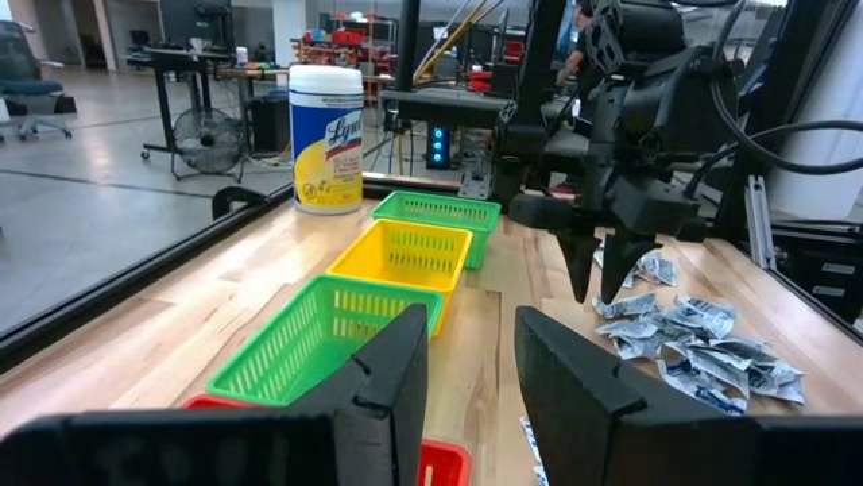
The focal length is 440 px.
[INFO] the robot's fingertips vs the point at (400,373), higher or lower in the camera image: Higher
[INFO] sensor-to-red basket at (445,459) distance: 21.5 cm
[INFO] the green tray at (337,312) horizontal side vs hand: Left
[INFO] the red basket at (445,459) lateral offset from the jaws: Left by 0.5 cm
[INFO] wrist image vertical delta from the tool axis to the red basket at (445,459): Down by 11.7 cm
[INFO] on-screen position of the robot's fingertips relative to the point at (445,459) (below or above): Above
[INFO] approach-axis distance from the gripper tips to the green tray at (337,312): 24.2 cm
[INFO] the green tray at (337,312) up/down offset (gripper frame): Down by 12.8 cm
